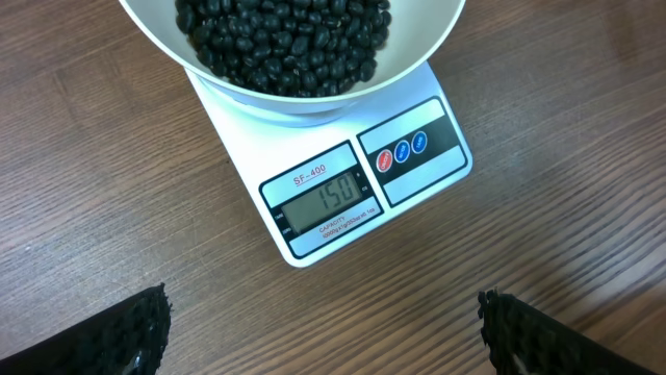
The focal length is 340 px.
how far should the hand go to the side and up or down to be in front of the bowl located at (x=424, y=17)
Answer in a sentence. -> Move the gripper 5.0 cm to the right and 7.5 cm up.
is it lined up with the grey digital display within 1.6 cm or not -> nope
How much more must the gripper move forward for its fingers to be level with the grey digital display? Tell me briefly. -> 13.0 cm in the pointing direction.
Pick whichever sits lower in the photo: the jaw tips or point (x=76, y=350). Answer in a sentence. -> Point (x=76, y=350) is lower in the photo.
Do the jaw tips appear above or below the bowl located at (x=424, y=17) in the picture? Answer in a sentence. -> In the picture, the jaw tips are below the bowl located at (x=424, y=17).
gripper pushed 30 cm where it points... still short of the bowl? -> nope
